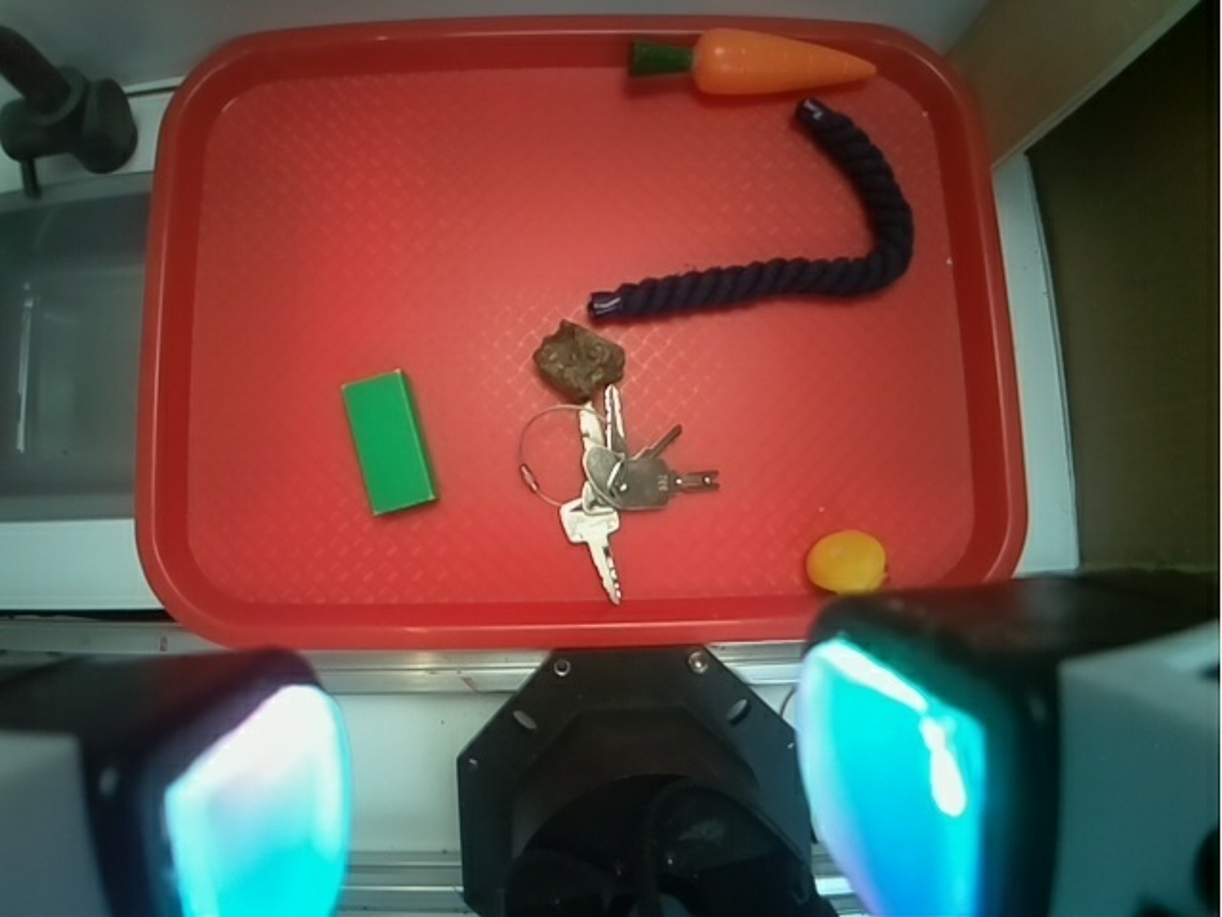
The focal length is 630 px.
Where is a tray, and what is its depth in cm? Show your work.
Position in the image: (287, 211)
Edges: (143, 338), (1008, 328)
Apparent size = √((1008 - 143)² + (338 - 328)²) = 865 px
Physical size ≈ 42.3 cm
Distance from the camera = focal length × physical size / apparent size = 630 × 42.3 / 865 = 30.8 cm
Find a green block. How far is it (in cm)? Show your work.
Position in the image: (388, 442)
Edges: (372, 376), (406, 509)
Apparent size = √((406 - 372)² + (509 - 376)²) = 137 px
Physical size ≈ 6.6 cm
Distance from the camera = focal length × physical size / apparent size = 630 × 6.6 / 137 = 30.4 cm
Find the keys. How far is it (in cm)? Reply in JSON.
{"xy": [617, 482], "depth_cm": 30.0}
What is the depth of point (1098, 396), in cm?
30.0
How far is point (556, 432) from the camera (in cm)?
30.6
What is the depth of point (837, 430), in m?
0.307
